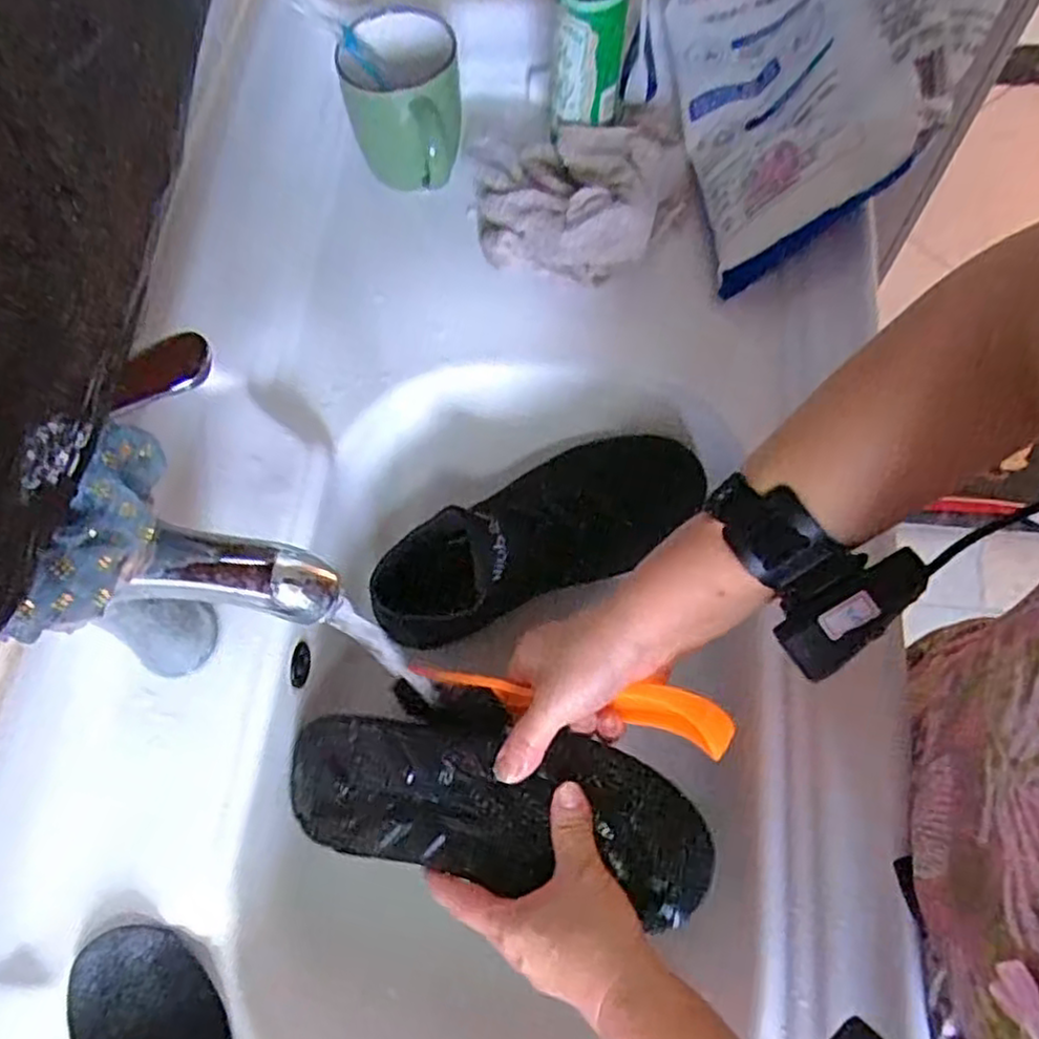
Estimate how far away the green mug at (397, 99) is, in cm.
55.3
